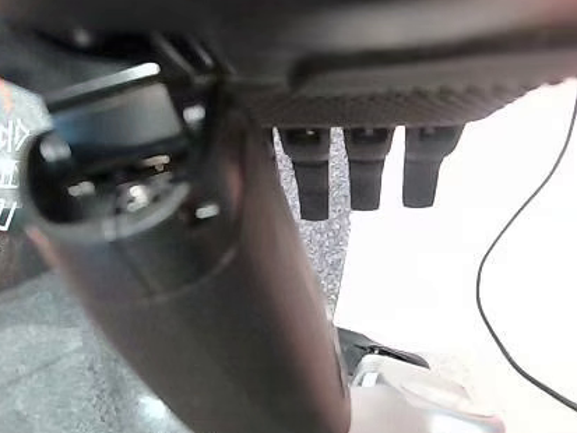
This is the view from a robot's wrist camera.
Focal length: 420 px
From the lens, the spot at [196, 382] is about 2.7 in away.
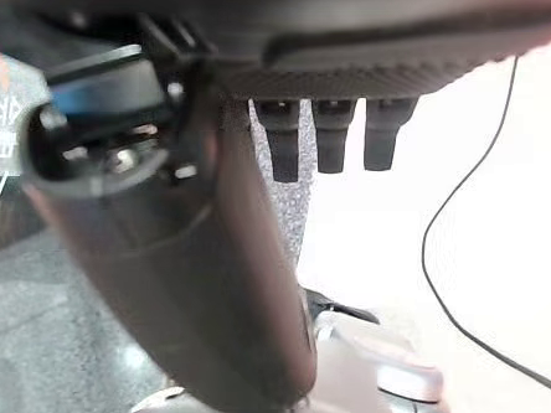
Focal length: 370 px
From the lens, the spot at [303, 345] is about 3.8 in away.
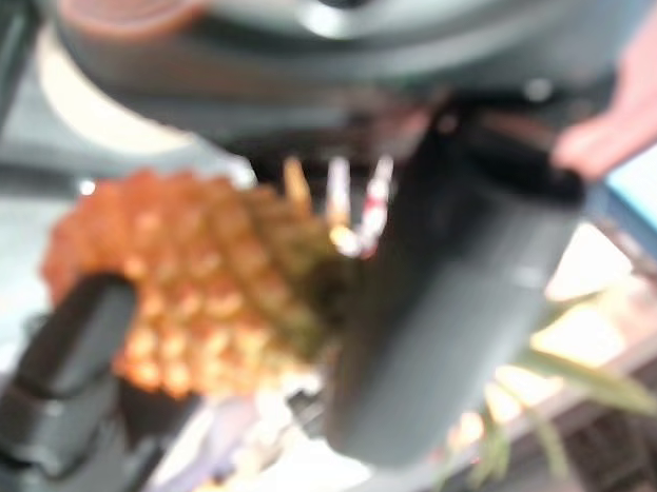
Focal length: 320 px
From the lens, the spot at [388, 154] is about 3.1 in away.
